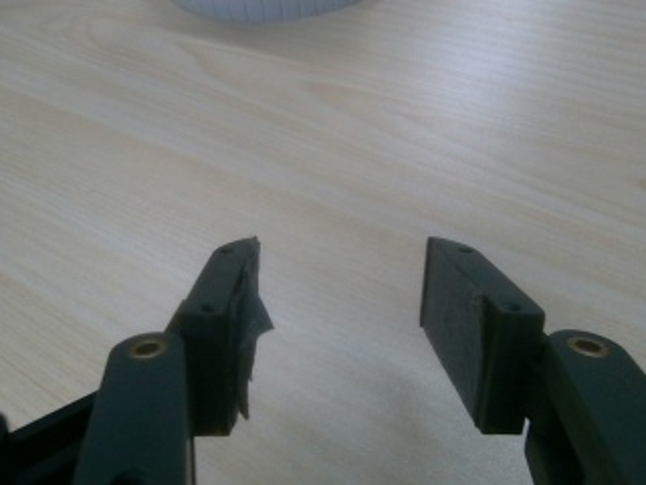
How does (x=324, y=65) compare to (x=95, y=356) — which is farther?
(x=324, y=65)

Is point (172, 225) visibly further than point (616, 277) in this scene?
Yes

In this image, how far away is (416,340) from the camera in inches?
5.54

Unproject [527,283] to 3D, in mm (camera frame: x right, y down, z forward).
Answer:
(68, 14, 148)

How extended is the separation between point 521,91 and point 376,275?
0.110 metres

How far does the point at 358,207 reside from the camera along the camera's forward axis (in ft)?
0.552

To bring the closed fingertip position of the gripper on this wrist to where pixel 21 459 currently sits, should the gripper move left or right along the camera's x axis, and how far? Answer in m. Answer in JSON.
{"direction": "left", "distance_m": 0.044}

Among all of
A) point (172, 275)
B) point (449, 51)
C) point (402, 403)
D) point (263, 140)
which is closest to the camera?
point (402, 403)

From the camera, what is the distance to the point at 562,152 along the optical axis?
0.575 ft

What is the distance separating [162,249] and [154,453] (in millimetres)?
126

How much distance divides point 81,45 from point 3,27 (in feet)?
0.209

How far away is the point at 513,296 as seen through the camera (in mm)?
73

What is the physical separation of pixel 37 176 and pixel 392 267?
0.159 m

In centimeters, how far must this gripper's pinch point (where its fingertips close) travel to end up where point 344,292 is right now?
4.0

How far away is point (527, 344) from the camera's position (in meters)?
0.070

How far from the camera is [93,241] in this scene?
0.168m

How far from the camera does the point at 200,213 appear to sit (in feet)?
0.564

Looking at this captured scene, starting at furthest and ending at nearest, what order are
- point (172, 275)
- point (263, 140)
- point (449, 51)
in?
point (449, 51) → point (263, 140) → point (172, 275)

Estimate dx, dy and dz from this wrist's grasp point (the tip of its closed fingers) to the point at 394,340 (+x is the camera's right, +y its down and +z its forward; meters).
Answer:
(0.019, 0.025, 0.028)

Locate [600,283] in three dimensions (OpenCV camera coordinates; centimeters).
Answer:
(9.0, 1.4, 14.7)

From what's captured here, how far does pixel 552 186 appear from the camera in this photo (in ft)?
0.550

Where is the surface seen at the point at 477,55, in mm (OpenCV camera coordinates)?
(72, -87, 207)

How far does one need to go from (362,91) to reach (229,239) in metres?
0.093

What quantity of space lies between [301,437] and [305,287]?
0.048 m

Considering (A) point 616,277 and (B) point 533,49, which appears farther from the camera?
(B) point 533,49

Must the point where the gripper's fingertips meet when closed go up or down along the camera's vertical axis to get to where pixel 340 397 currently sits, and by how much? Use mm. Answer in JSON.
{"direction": "down", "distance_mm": 40}

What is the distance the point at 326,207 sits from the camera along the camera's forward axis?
0.556 ft
